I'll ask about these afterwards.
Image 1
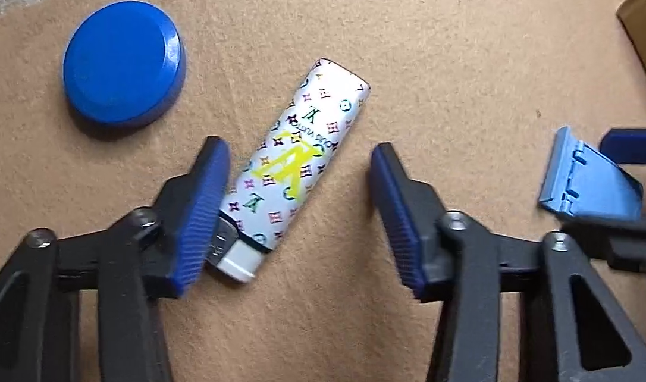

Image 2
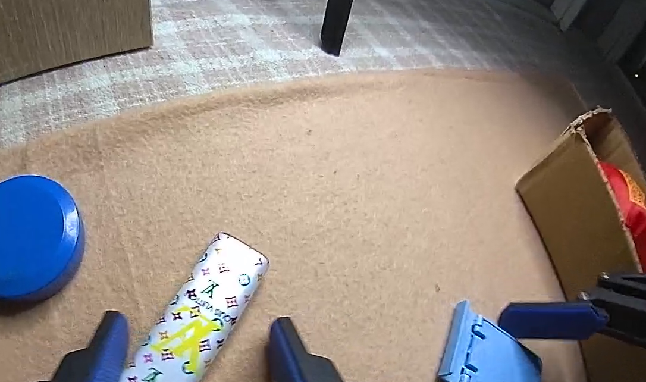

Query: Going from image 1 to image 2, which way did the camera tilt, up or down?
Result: up
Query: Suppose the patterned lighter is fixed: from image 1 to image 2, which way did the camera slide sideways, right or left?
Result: right
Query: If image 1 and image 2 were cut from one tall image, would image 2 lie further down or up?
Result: up
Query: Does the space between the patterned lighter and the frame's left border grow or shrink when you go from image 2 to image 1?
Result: grow
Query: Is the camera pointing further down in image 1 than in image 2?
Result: yes
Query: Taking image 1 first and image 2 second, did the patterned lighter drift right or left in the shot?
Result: left
